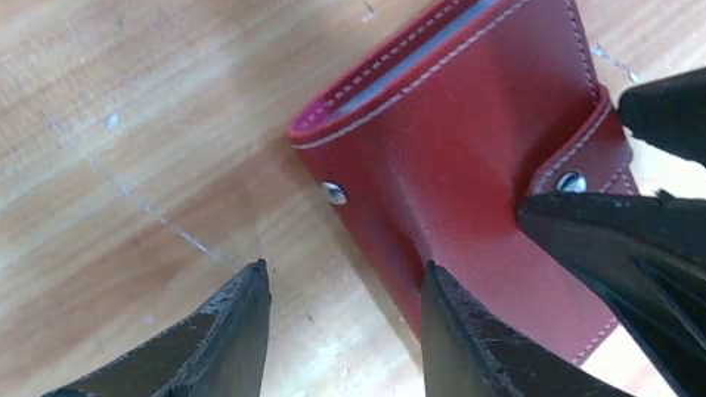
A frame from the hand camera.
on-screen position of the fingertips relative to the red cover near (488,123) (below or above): Below.
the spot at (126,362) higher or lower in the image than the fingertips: Lower.
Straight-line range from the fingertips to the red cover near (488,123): 5.0 centimeters.
